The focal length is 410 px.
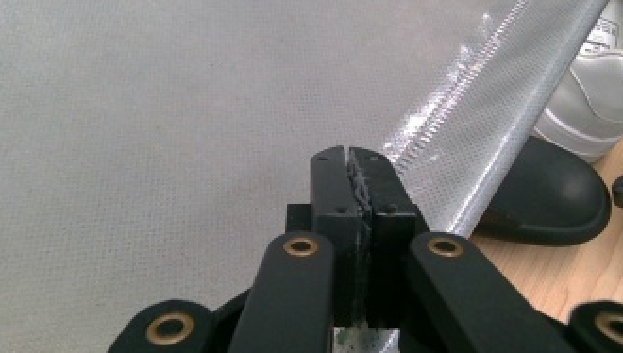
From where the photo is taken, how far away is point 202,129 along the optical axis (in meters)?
0.170

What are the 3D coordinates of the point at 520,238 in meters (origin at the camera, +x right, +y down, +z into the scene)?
(0.144, 0.043, 0.283)

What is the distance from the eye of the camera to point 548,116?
0.329 m

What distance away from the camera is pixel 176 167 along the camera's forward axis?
0.161 meters

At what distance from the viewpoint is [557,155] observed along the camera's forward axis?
30.7cm

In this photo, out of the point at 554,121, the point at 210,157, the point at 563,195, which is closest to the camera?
the point at 210,157

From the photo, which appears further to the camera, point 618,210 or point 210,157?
point 618,210

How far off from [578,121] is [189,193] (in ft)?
0.986

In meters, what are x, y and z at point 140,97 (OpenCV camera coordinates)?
(-0.072, -0.034, 0.172)

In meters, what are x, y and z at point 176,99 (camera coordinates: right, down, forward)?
(-0.058, -0.033, 0.174)

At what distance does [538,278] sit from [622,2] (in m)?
0.263

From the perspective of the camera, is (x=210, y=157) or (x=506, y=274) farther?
(x=506, y=274)

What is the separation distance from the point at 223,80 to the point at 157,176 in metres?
0.052

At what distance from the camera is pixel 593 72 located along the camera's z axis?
11.49 inches

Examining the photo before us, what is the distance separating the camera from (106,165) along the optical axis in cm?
15.8

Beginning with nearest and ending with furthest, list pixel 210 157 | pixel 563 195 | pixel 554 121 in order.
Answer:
pixel 210 157 → pixel 563 195 → pixel 554 121

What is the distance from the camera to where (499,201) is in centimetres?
28.8

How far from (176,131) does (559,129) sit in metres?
0.300

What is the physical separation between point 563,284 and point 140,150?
0.311 metres

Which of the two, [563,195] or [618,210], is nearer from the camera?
[563,195]

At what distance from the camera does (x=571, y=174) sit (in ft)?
0.982

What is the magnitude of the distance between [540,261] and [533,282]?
0.063 feet

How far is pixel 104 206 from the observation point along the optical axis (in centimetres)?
14.7
